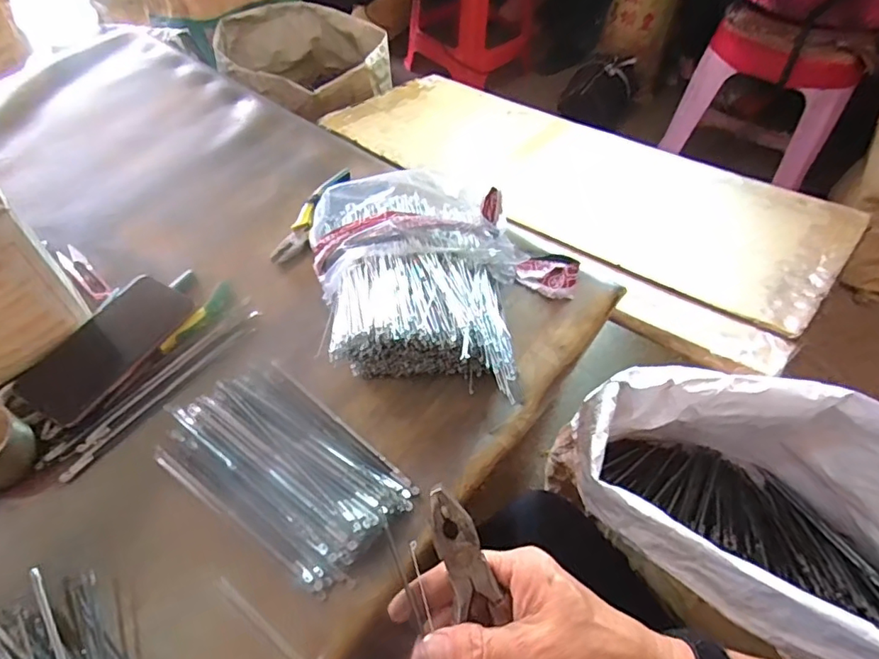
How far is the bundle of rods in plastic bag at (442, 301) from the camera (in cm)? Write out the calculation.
Edges: (312, 266), (579, 268)
Real size ≈ 25.6 cm
Apparent size = √((579 − 312)² + (268 − 266)²) = 267 px
Focal length ≈ 550 px
Distance = focal length × real size ÷ apparent size = 550 × 25.6 ÷ 267 = 52.7 cm
